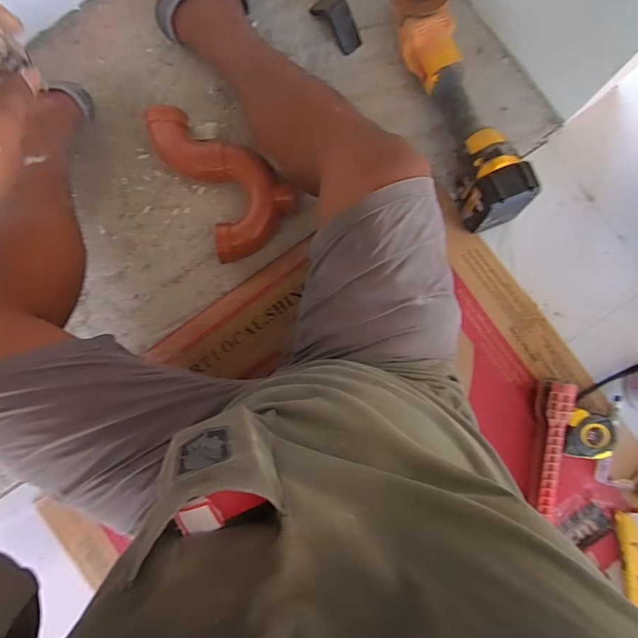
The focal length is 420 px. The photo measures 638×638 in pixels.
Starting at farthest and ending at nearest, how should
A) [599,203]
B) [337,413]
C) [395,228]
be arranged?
[599,203] → [395,228] → [337,413]

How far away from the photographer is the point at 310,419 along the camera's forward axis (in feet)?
1.071

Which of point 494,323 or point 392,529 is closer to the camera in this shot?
point 392,529

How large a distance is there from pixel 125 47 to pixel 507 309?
751mm

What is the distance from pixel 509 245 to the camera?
674 millimetres

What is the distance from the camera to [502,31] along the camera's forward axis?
0.667 m

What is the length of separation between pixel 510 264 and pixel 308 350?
0.382 metres

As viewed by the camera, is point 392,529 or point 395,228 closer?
point 392,529

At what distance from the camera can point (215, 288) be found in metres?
0.680

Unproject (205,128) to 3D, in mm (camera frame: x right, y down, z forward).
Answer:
(-184, -307, 680)

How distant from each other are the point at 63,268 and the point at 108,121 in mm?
298

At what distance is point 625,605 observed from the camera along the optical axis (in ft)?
0.774

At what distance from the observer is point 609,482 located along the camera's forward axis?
0.627 meters

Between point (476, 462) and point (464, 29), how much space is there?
67.5cm

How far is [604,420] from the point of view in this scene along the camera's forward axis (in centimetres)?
60.5

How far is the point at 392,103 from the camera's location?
2.213 feet

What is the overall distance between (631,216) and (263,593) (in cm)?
74.9

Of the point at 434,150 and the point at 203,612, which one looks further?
the point at 434,150

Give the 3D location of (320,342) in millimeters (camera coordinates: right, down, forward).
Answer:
(1, 29, 514)

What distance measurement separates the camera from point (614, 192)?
657 millimetres

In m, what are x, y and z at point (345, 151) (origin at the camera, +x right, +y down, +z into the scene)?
(0.031, -0.199, 0.498)

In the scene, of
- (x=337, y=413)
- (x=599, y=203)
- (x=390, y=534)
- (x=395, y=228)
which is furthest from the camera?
(x=599, y=203)

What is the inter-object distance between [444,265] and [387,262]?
0.084 m
